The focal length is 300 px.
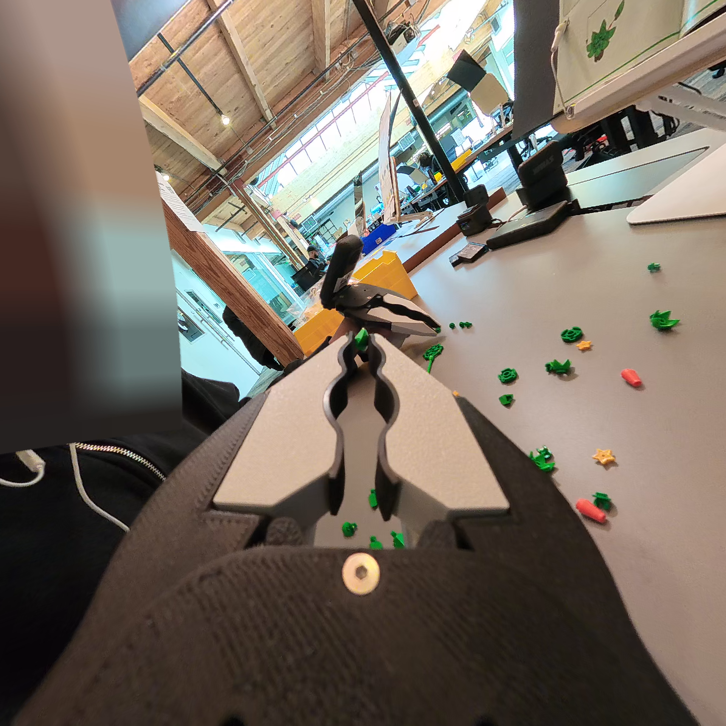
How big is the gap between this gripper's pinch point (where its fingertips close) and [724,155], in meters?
0.477

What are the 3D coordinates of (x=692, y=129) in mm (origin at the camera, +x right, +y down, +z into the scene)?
(1730, -1225, 1601)

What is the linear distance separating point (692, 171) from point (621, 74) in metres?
0.176

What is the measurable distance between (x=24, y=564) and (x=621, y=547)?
34.5 centimetres

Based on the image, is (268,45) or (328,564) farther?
(268,45)

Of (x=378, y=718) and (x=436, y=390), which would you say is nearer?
(x=378, y=718)

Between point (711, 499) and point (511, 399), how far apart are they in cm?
12.3

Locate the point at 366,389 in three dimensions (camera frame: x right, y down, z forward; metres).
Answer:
(0.005, 0.039, 0.454)

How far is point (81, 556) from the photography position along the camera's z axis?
0.712 ft

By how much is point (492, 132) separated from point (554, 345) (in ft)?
12.285

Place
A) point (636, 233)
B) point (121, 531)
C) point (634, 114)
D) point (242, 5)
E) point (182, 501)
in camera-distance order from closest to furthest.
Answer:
point (182, 501)
point (121, 531)
point (636, 233)
point (634, 114)
point (242, 5)

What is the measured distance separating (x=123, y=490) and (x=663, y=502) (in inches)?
14.80

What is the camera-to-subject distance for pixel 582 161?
243.8 cm

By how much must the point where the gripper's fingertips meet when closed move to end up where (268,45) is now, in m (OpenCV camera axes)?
(-1.236, -4.123, 3.822)

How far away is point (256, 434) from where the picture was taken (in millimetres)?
81

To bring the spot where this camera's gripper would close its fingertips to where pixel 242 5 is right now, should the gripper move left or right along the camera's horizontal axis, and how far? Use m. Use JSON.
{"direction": "left", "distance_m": 1.282}

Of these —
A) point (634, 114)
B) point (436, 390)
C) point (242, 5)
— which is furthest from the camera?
point (242, 5)

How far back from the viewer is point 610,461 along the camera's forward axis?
6.76 inches

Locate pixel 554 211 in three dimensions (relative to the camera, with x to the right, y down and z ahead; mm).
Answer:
(295, -235, 471)

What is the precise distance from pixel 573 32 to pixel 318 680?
0.499 meters

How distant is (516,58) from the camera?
391 mm

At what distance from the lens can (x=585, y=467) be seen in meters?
0.178

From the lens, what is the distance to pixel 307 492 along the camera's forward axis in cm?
6.7

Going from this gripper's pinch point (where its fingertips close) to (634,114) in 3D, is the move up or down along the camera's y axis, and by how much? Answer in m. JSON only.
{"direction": "up", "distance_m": 1.408}

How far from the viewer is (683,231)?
11.15 inches

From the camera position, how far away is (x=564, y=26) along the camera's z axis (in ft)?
1.005

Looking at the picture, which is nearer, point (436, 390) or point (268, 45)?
point (436, 390)
